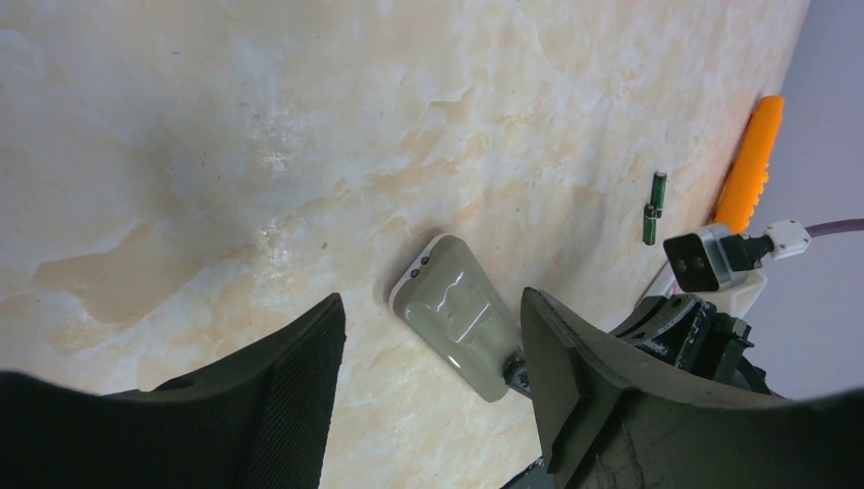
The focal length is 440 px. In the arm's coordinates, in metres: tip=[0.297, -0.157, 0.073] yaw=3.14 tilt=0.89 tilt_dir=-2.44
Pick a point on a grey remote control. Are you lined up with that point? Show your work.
Grey remote control: at (453, 316)
Where the gripper would land, going straight down: (344, 255)
Error right in the picture ≈ 0.050 m
Error up in the picture ≈ -0.042 m
Picture right, in the arm's axes = (cos(yaw), sin(yaw)) = (cos(3.14), sin(3.14)) = (-1.000, 0.002)
Picture up, in the arm's axes = (-sin(yaw), cos(yaw)) = (-0.002, -1.000)
Move = error right * picture right + error up * picture up = 0.050 * (-1.000, 0.002) + (-0.042) * (-0.002, -1.000) = (-0.050, 0.042) m
Goal = tip + move = (0.297, -0.157) + (-0.050, 0.042) = (0.247, -0.115) m
Length of the move = sqrt((-0.050)^2 + 0.042^2) = 0.065 m
Lined up (within 0.02 m)? 0.065 >= 0.02, so no
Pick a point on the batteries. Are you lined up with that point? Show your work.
Batteries: at (659, 192)
Where the gripper would land, going straight down: (344, 255)
Error right in the picture ≈ 0.324 m
Error up in the picture ≈ -0.021 m (as if seen from straight overhead; perspective puts the point's pixel above the landing spot)
Picture right, in the arm's axes = (cos(yaw), sin(yaw)) = (cos(3.14), sin(3.14)) = (-1.000, 0.002)
Picture up, in the arm's axes = (-sin(yaw), cos(yaw)) = (-0.002, -1.000)
Move = error right * picture right + error up * picture up = 0.324 * (-1.000, 0.002) + (-0.021) * (-0.002, -1.000) = (-0.324, 0.022) m
Goal = tip + move = (0.297, -0.157) + (-0.324, 0.022) = (-0.027, -0.135) m
Length of the move = sqrt((-0.324)^2 + 0.022^2) = 0.325 m
Lined up (within 0.02 m)? 0.325 >= 0.02, so no
